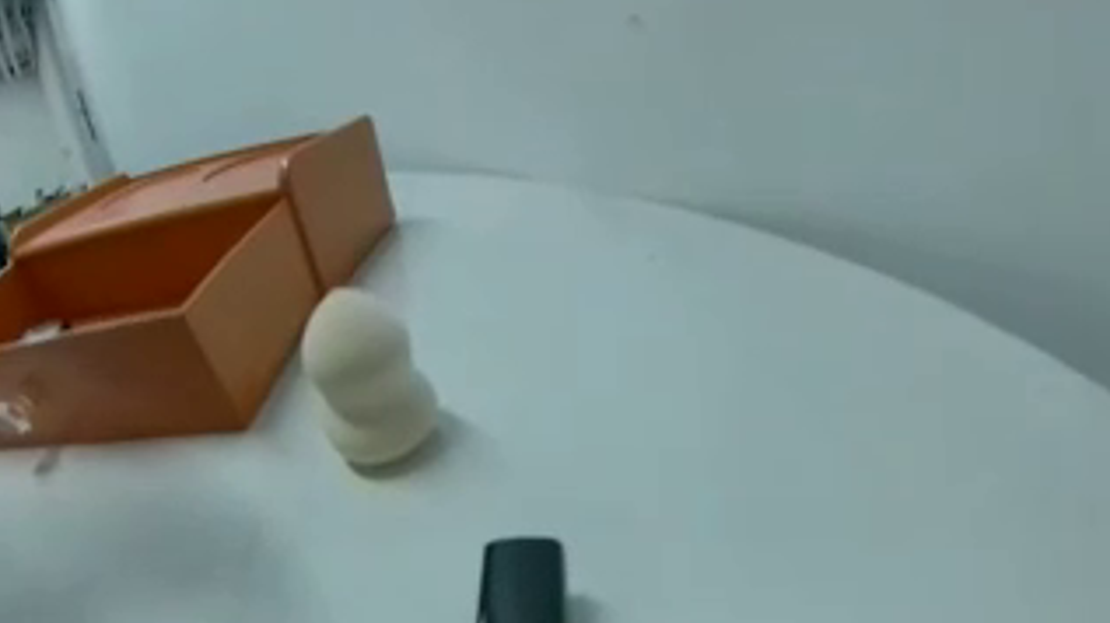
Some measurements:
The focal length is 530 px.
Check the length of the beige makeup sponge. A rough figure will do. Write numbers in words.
six centimetres
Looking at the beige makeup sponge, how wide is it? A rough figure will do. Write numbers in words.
three centimetres
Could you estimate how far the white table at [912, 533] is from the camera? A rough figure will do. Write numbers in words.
thirteen centimetres
